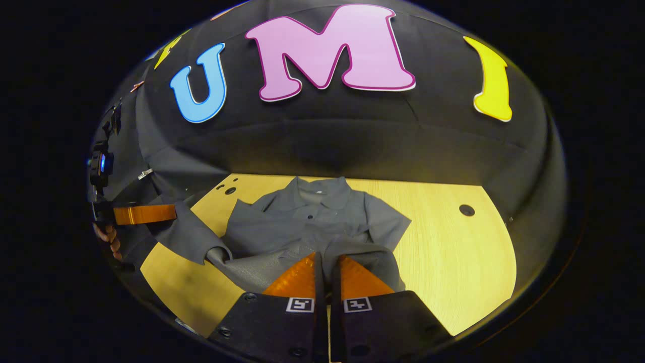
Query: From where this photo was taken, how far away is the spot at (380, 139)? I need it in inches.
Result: 15.1 in.
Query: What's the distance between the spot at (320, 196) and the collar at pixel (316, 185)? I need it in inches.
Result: Roughly 2.5 in.
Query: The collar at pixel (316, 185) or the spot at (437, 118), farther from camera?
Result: Probably the collar at pixel (316, 185).
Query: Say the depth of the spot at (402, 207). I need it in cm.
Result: Depth: 40.4 cm.
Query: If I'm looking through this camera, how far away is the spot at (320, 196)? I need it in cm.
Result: The spot at (320, 196) sits about 48.4 cm away.
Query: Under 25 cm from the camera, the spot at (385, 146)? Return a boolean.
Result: false
